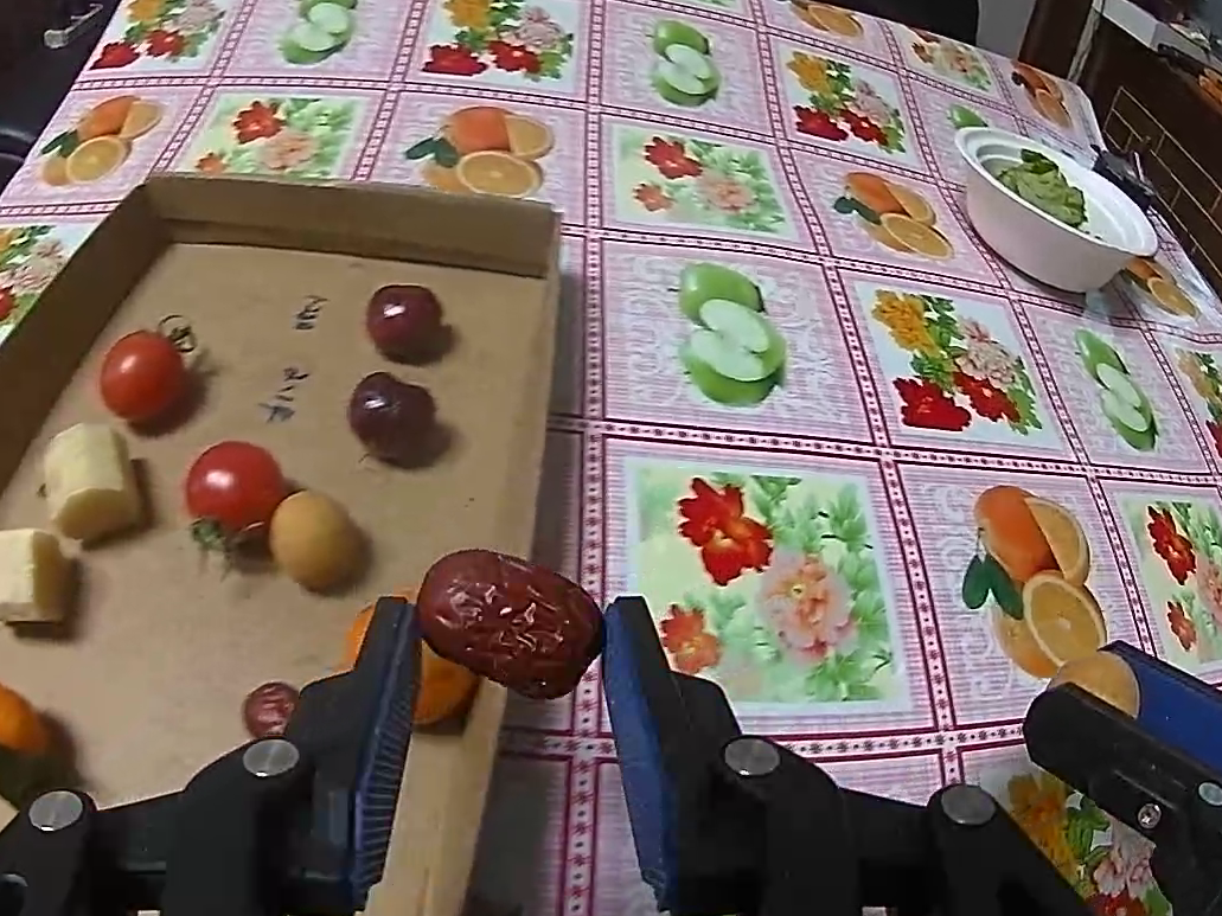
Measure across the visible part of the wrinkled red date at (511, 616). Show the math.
Physical size ≈ 2.1 cm
Edge pixels: (485, 679), (533, 564)
Apparent size = √((533 - 485)² + (679 - 564)²) = 125 px
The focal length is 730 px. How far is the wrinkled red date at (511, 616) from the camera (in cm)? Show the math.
Depth = focal length × physical size / apparent size = 730 × 2.1 / 125 = 12.3 cm
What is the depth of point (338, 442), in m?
0.26
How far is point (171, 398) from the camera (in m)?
0.25
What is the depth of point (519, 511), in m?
0.22
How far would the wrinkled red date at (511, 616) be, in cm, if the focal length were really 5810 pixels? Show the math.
Depth = focal length × physical size / apparent size = 5810 × 2.1 / 125 = 97.6 cm
